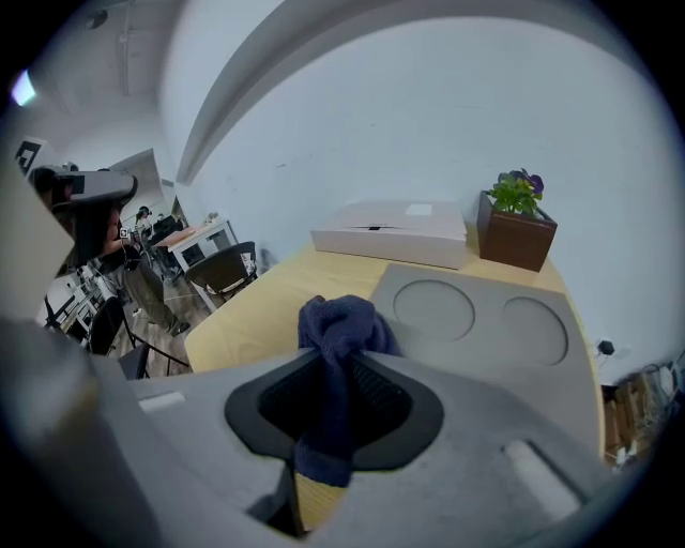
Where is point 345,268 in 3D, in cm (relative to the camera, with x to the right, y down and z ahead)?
(1.1, -0.7, 31.8)

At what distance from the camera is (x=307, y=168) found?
1.887ft

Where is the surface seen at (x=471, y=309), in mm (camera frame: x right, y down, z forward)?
(127, 37, 128)

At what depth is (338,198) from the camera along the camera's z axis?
58.0 cm

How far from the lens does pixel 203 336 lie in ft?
0.74

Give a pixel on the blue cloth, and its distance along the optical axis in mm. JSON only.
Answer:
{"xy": [341, 320], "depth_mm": 102}

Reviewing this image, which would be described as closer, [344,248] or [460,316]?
[460,316]

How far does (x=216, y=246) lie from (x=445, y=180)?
2434 millimetres

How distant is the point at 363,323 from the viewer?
10.1 cm

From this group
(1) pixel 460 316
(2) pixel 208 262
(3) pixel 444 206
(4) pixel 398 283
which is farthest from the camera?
(2) pixel 208 262

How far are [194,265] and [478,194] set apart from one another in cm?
126.2

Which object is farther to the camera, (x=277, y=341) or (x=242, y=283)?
(x=242, y=283)

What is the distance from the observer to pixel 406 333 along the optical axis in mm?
128

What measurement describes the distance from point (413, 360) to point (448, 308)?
0.07 meters

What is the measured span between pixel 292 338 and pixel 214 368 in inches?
5.02

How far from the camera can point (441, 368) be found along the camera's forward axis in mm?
97

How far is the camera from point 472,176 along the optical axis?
30.6 centimetres

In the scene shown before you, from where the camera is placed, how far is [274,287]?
0.31m
